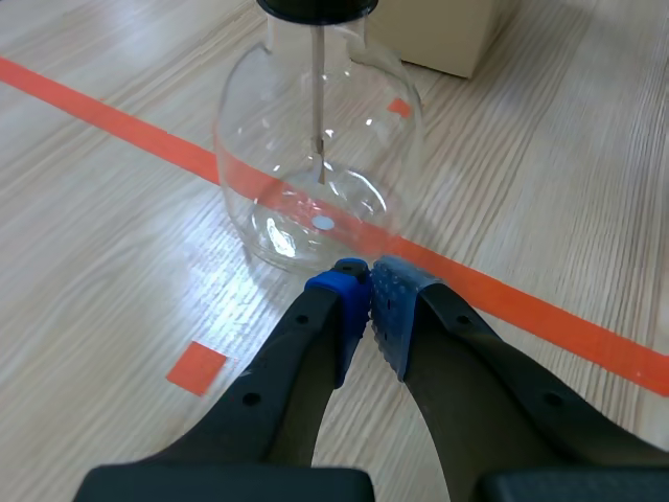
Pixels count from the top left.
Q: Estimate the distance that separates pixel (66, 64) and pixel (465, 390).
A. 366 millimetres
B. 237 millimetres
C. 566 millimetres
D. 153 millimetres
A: A
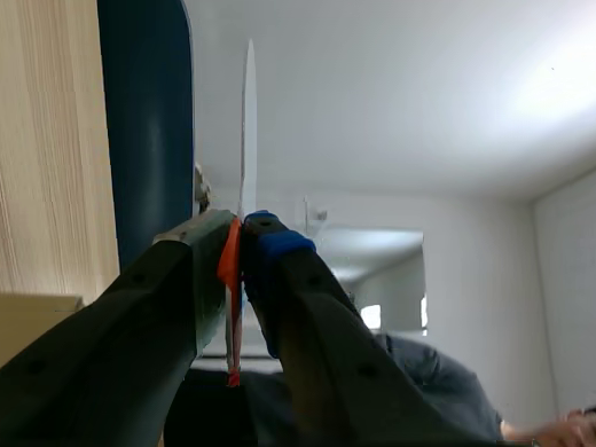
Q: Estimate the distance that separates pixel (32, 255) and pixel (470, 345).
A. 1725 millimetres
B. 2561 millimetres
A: B
